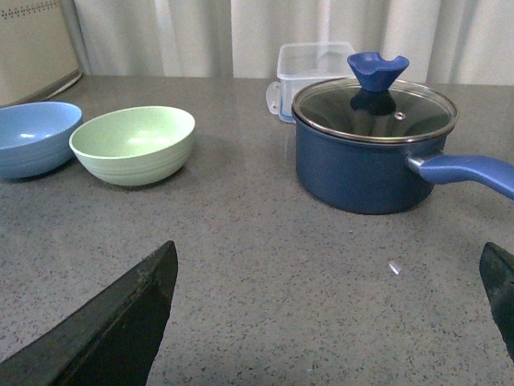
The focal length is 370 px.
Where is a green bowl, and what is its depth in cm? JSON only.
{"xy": [132, 146], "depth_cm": 47.5}
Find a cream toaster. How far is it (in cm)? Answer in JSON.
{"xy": [38, 66], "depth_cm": 64.4}
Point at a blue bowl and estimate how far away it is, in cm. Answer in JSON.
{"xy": [34, 131], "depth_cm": 49.3}
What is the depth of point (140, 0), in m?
0.71
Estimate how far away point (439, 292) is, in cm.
29.0
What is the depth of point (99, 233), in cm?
35.2
